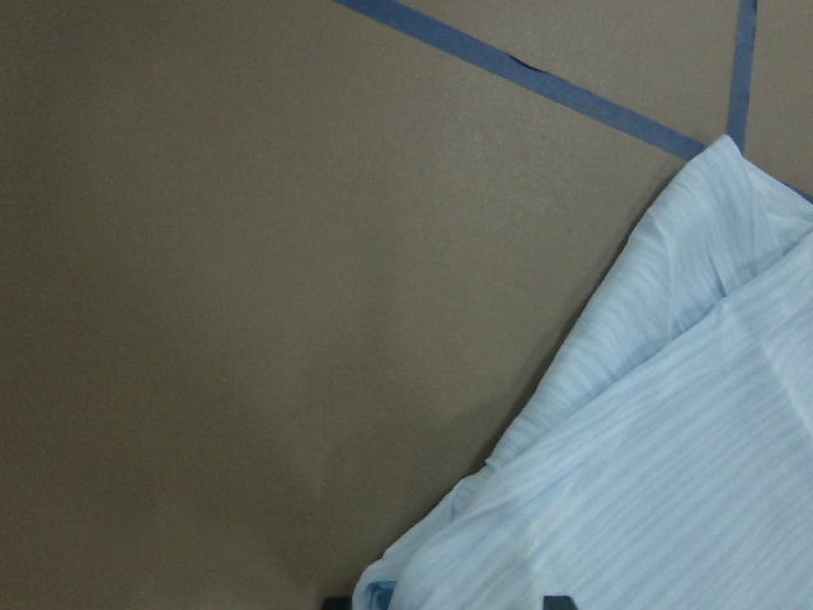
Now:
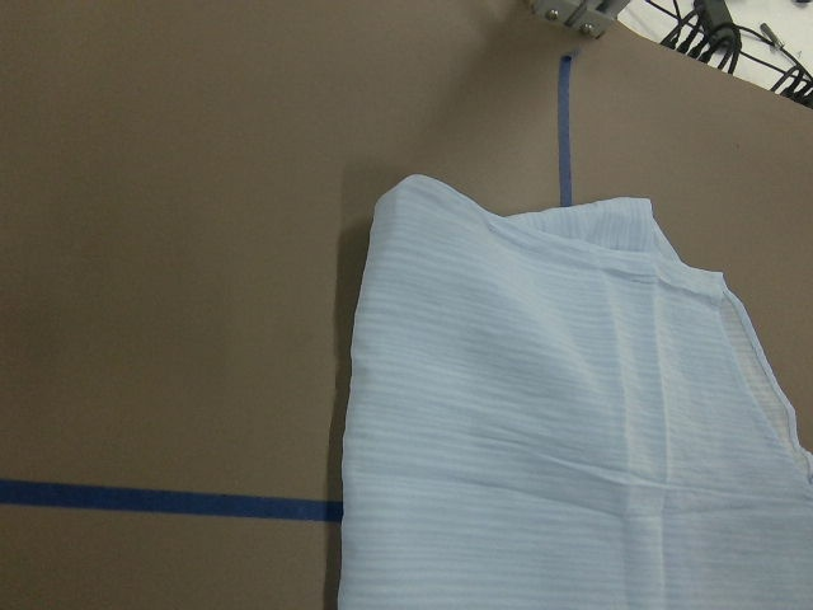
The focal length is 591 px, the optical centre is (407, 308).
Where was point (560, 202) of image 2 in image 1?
out of view
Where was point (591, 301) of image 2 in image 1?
out of view
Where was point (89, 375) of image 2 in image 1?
out of view
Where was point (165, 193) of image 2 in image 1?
out of view
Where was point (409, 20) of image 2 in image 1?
out of view
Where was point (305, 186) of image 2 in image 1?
out of view
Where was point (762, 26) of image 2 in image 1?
out of view
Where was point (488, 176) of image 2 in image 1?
out of view
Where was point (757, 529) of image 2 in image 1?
out of view
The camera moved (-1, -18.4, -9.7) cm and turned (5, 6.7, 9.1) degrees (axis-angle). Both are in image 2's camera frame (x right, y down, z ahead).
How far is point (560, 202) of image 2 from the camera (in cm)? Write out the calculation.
In image 1: out of view, so can't triangulate
Estimated depth ≈ 41.4 cm
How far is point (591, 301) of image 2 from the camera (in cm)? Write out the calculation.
In image 1: out of view, so can't triangulate
Estimated depth ≈ 39.8 cm
